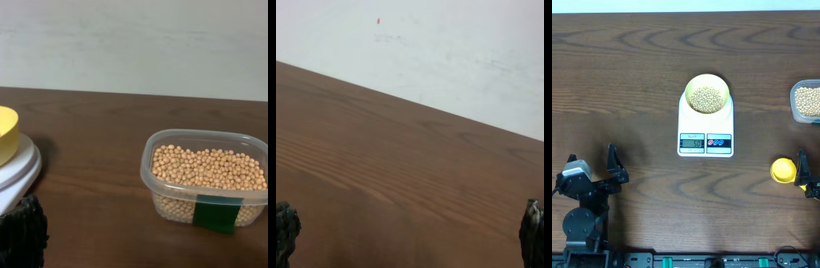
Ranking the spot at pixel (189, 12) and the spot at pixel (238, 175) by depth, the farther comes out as the spot at pixel (189, 12).
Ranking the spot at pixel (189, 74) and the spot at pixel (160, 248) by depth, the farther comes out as the spot at pixel (189, 74).
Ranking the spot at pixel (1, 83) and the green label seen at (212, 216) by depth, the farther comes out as the spot at pixel (1, 83).
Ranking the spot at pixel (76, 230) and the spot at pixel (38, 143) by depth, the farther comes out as the spot at pixel (38, 143).
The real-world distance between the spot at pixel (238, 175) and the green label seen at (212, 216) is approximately sixty millimetres.
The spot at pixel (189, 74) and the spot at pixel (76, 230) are four hundred thirty-eight millimetres apart.
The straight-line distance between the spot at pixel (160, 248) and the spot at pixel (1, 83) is six hundred six millimetres.
